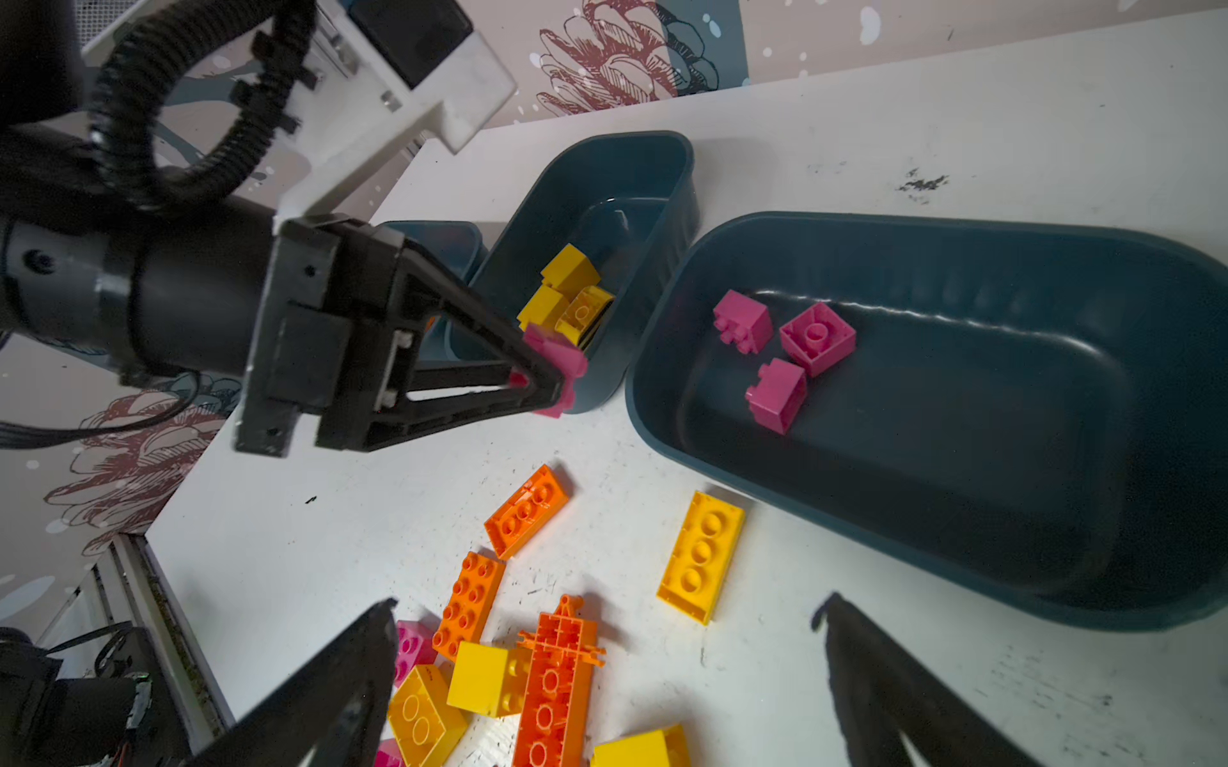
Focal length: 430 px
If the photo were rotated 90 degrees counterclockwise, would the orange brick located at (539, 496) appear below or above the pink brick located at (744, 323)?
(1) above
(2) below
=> (2)
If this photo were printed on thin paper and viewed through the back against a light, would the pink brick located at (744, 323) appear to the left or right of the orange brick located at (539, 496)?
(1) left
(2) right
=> (1)
